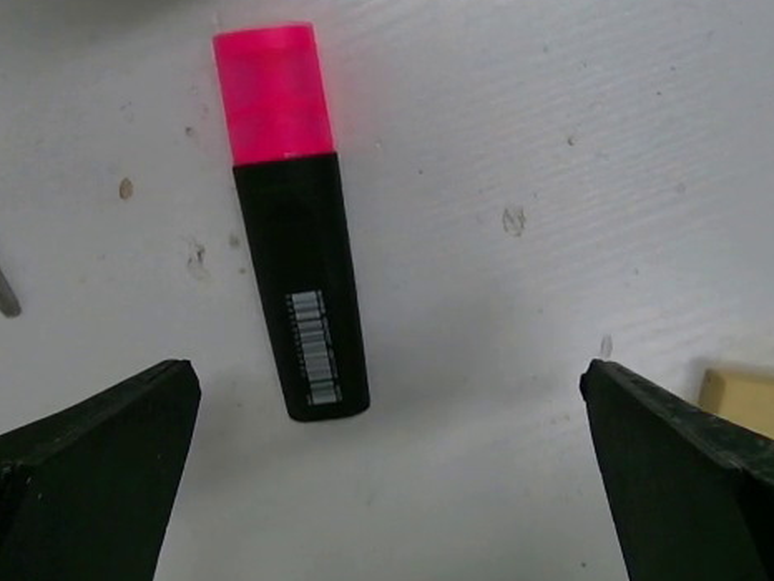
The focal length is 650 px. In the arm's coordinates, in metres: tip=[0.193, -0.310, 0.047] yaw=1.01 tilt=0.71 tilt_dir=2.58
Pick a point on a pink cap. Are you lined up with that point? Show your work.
Pink cap: at (268, 65)
Going straight down, the gripper lands at: (394, 334)
Error right in the image ≈ -0.030 m
Error up in the image ≈ 0.072 m
Image right, in the arm's axes = (cos(yaw), sin(yaw)) = (cos(1.01), sin(1.01)) = (0.532, 0.847)
Image up, in the arm's axes = (-sin(yaw), cos(yaw)) = (-0.847, 0.532)
Move = error right × image right + error up × image up = -0.030 × (0.532, 0.847) + 0.072 × (-0.847, 0.532) = (-0.077, 0.013) m
Target = tip + move = (0.193, -0.310) + (-0.077, 0.013) = (0.116, -0.297) m
Length of the move = √((-0.077)² + 0.013²) = 0.078 m
Lined up (within 0.02 m)? 0.078 ≥ 0.02, so no
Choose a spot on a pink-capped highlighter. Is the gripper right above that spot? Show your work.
Pink-capped highlighter: at (286, 168)
Going straight down, the gripper lands at: (394, 334)
Error right in the image ≈ -0.026 m
Error up in the image ≈ 0.047 m
Image right, in the arm's axes = (cos(yaw), sin(yaw)) = (cos(1.01), sin(1.01)) = (0.532, 0.847)
Image up, in the arm's axes = (-sin(yaw), cos(yaw)) = (-0.847, 0.532)
Move = error right × image right + error up × image up = -0.026 × (0.532, 0.847) + 0.047 × (-0.847, 0.532) = (-0.054, 0.003) m
Target = tip + move = (0.193, -0.310) + (-0.054, 0.003) = (0.139, -0.307) m
Length of the move = √((-0.054)² + 0.003²) = 0.054 m
Lined up (within 0.02 m)? 0.054 ≥ 0.02, so no
